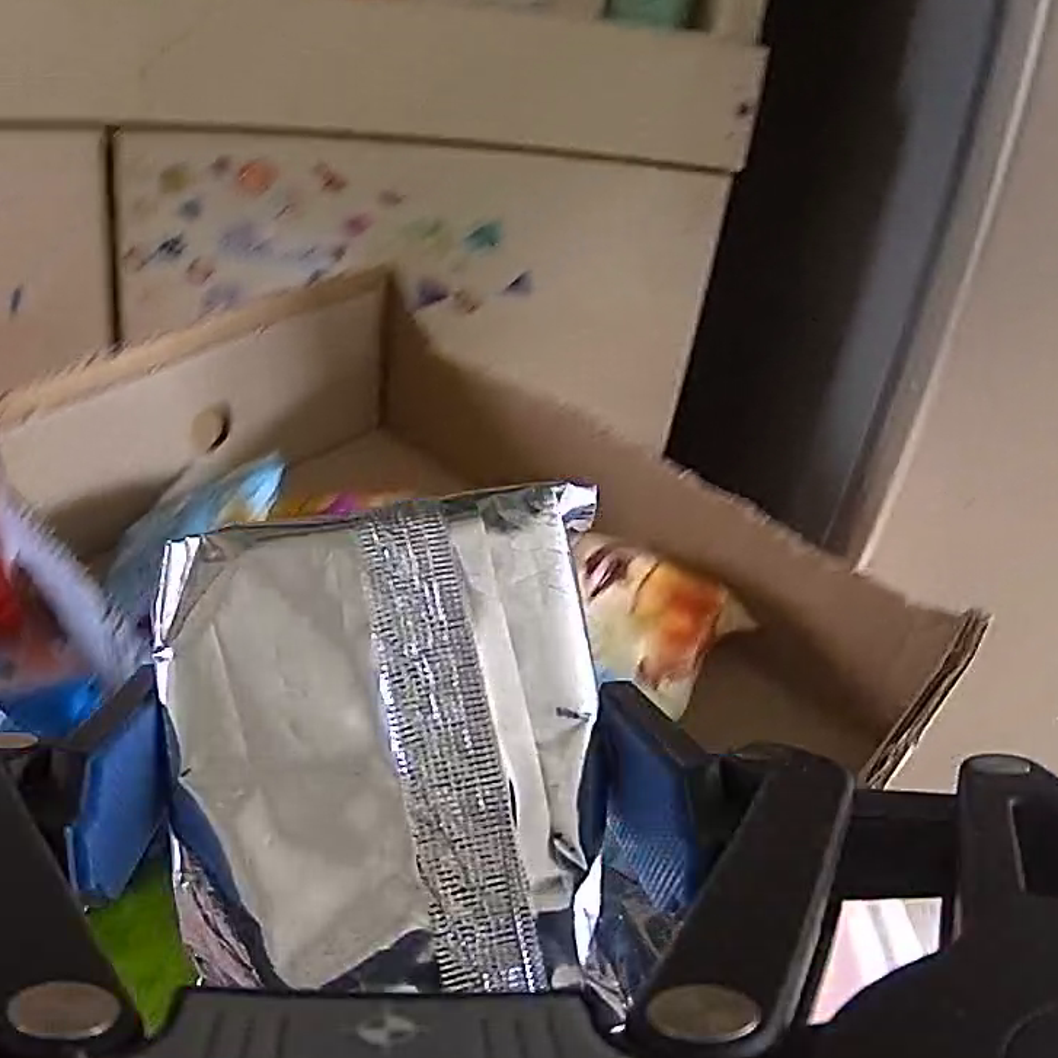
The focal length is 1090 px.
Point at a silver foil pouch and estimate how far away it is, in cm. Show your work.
Pixel: (380, 745)
Opposite edges: (171, 758), (591, 735)
Apparent size = sqrt((591 - 171)^2 + (758 - 735)^2) = 421 px
Real size: about 4.8 cm
Distance = focal length * real size / apparent size = 1090 * 4.8 / 421 = 12.4 cm
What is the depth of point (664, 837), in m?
0.103
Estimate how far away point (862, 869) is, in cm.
8.2
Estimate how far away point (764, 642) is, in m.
0.369
